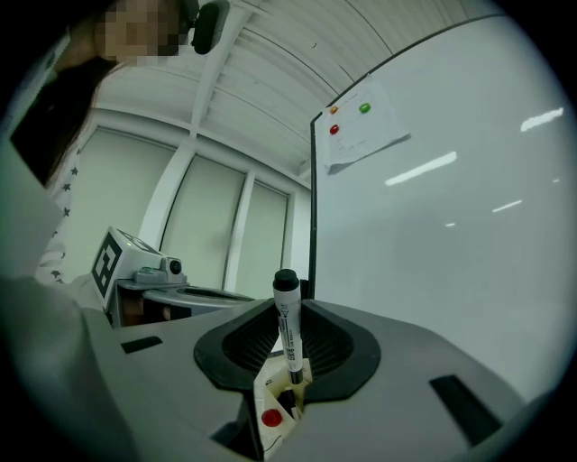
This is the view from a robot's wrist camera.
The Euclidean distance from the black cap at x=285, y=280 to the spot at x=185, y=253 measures 1643 millimeters.
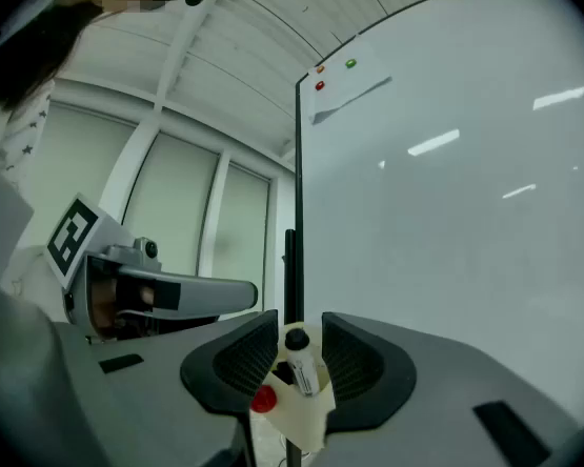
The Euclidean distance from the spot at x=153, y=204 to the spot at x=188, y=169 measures 514 millimeters.
